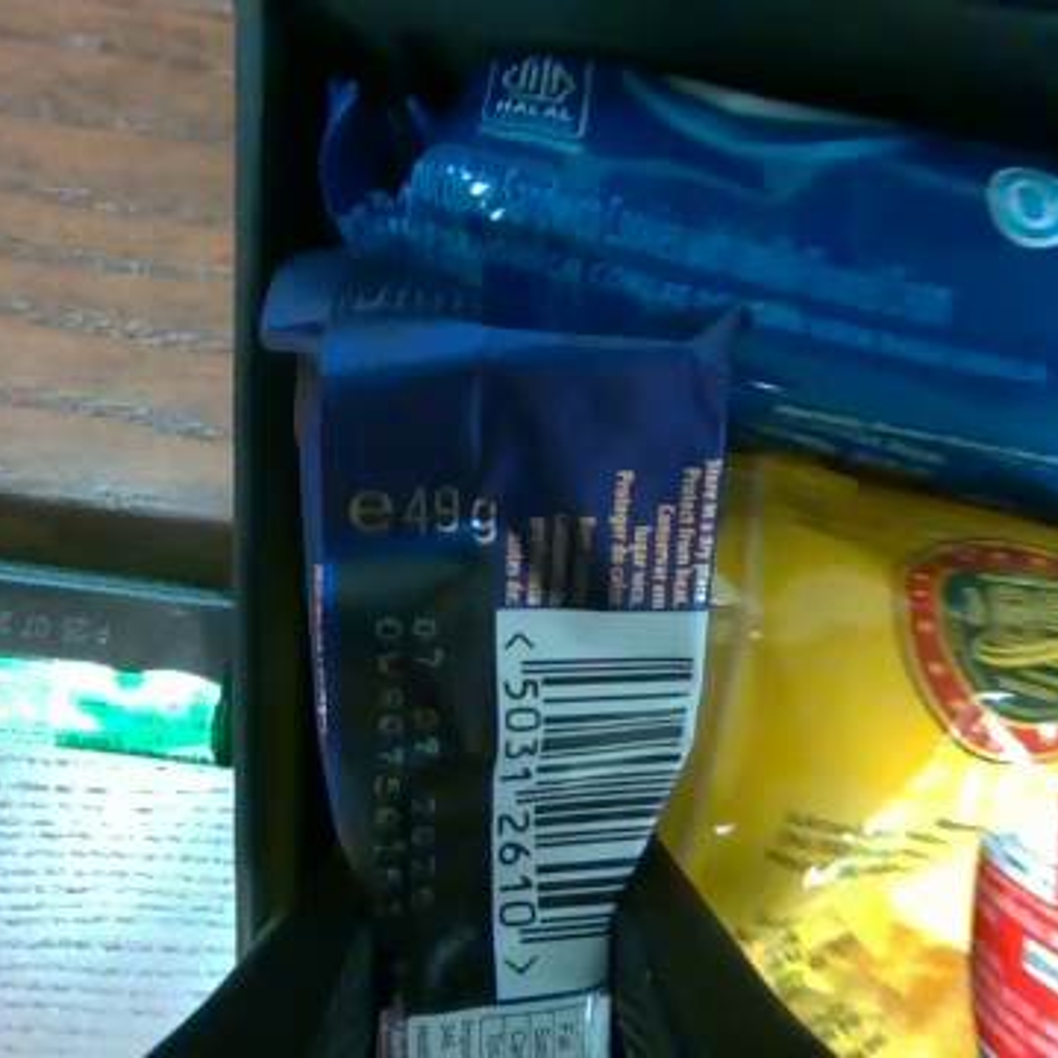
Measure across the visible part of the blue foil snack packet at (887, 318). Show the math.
Physical size ~ 3.4 cm
Endpoints: (851, 466), (933, 135)
Size in the image = sqrt((933 - 851)**2 + (466 - 135)**2) = 341 px
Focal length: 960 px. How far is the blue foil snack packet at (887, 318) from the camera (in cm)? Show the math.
Distance = focal length * physical size / size in the image = 960 * 3.4 / 341 = 9.6 cm
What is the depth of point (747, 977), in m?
0.063
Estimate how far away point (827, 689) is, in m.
0.097
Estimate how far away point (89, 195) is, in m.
0.156
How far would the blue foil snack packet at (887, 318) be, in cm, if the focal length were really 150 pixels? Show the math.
Distance = focal length * physical size / size in the image = 150 * 3.4 / 341 = 1.5 cm
